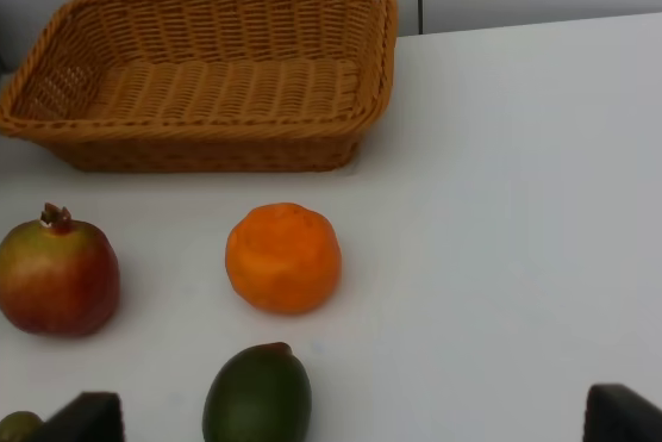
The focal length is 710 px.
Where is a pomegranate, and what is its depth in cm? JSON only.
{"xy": [55, 262], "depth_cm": 42.4}
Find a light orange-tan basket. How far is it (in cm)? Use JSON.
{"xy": [245, 78], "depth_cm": 65.1}
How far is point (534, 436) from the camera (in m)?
0.394
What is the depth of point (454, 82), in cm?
61.5
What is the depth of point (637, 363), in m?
0.416
